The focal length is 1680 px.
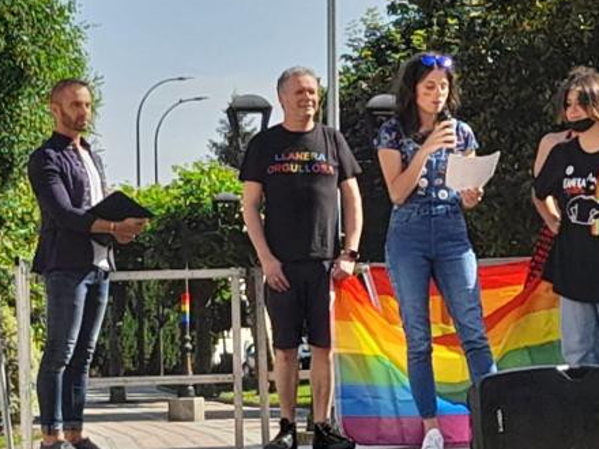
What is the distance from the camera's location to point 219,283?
52.4 m

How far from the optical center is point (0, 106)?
1298 inches

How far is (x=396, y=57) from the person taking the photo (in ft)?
126

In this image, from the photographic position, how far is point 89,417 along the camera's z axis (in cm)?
4204

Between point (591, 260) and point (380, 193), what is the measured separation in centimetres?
3039

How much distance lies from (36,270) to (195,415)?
28573 millimetres

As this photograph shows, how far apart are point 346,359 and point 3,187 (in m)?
25.9

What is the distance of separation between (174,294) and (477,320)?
45.8 meters

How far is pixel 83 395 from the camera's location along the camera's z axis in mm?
7937

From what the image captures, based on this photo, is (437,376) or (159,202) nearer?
(437,376)

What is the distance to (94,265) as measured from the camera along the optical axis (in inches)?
307

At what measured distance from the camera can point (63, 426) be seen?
26.0 feet

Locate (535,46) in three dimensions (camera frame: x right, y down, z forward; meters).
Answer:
(3.71, -2.79, 26.22)

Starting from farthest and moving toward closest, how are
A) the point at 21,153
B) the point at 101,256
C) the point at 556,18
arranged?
the point at 21,153 > the point at 556,18 > the point at 101,256

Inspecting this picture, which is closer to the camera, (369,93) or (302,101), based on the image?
(302,101)

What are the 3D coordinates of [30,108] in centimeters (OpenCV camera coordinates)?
(-535, -232, 3352)

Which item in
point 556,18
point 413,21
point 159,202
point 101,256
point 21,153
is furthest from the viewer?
point 159,202

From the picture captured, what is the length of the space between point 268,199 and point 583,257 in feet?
4.89

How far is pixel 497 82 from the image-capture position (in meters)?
26.6

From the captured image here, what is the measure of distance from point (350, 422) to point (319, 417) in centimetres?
74

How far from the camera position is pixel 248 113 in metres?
21.6

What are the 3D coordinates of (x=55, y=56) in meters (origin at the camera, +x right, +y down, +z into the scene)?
(-4.89, -3.37, 33.73)
